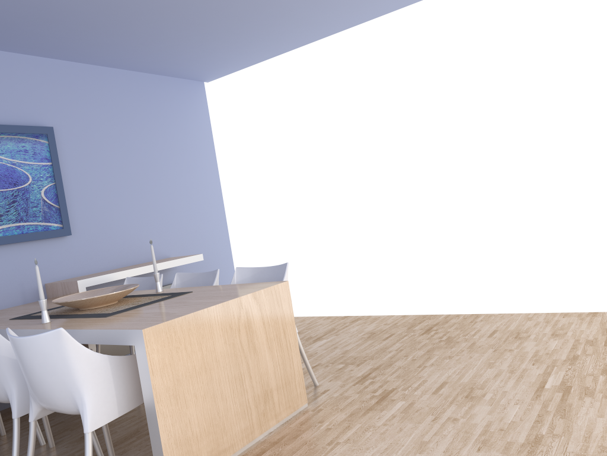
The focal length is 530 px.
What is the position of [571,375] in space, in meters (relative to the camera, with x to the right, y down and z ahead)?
(1.43, 0.79, 2.81)

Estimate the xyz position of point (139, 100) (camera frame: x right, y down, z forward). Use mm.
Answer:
(-1608, -1247, 5156)

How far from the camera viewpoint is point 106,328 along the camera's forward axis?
2.31m

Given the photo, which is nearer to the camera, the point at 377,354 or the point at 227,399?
the point at 227,399

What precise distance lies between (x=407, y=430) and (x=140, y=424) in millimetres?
1589

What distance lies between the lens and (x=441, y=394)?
2829 mm

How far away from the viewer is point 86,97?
185 inches

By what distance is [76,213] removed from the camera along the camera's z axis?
14.7 feet

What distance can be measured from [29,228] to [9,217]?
167 mm

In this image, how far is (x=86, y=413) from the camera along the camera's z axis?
6.79 ft

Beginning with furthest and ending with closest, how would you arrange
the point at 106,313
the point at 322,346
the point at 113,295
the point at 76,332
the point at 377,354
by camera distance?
the point at 322,346 → the point at 377,354 → the point at 113,295 → the point at 106,313 → the point at 76,332

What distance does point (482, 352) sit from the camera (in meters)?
3.42

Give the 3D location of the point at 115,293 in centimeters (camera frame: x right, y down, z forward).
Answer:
(-107, 37, 298)

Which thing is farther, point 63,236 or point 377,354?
point 63,236

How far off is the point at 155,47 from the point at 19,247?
2013 mm

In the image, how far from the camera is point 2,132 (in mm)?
3988

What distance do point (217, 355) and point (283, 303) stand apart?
0.55 m

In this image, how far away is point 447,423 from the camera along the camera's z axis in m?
2.47

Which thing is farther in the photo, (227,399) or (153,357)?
(227,399)

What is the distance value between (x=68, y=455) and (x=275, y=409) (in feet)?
3.74

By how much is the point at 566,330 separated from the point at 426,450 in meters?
1.89

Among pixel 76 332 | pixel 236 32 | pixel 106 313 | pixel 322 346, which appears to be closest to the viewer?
pixel 76 332

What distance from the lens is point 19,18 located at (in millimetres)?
3610
